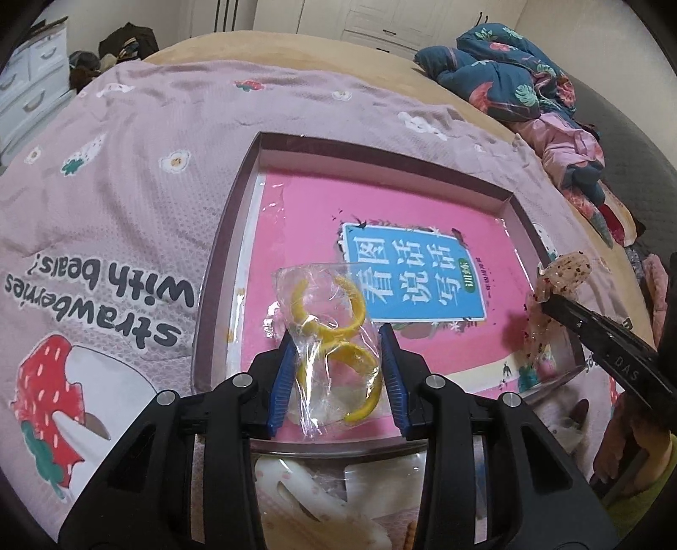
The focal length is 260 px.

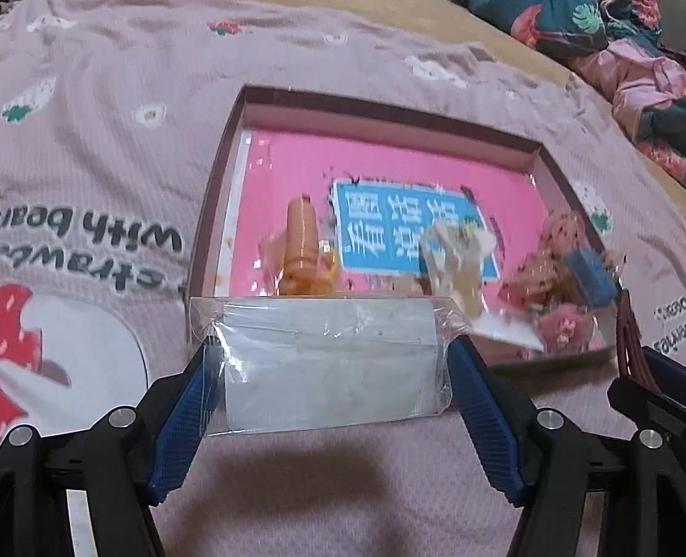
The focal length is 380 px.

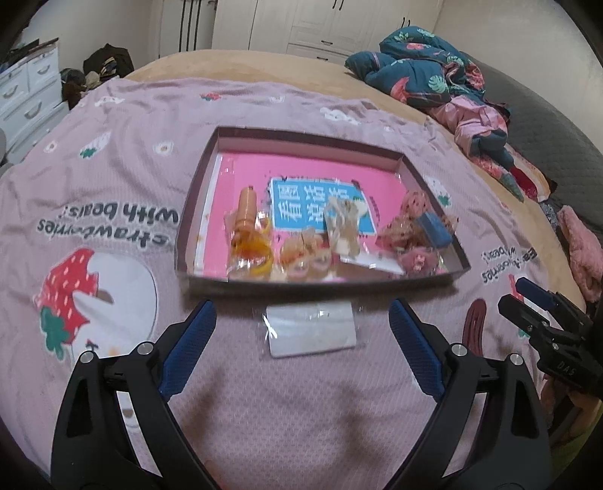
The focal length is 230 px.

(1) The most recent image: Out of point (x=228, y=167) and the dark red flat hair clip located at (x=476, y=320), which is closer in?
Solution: the dark red flat hair clip located at (x=476, y=320)
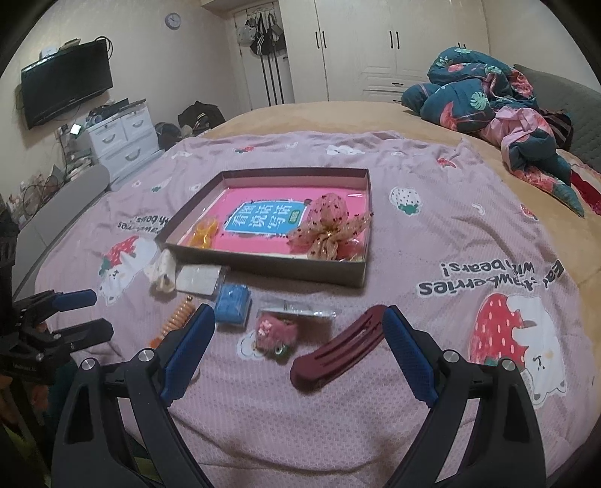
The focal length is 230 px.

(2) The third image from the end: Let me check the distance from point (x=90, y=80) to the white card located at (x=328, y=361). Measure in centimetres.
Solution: 36.8 centimeters
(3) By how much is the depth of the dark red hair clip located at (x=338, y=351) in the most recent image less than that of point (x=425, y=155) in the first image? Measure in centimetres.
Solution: 12.2 centimeters
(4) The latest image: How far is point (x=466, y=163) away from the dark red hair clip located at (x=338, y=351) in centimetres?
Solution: 55.1 centimeters
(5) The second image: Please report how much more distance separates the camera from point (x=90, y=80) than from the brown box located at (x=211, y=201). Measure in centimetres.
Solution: 6.9 centimeters
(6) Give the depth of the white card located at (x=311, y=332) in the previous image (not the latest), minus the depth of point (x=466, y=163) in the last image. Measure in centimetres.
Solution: -27.2 centimeters
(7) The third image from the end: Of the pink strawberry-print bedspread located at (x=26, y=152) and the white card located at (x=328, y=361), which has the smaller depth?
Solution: the white card
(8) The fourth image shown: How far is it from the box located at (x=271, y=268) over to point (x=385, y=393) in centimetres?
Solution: 17.8 centimeters
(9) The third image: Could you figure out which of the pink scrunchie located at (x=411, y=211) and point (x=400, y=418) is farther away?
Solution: the pink scrunchie located at (x=411, y=211)
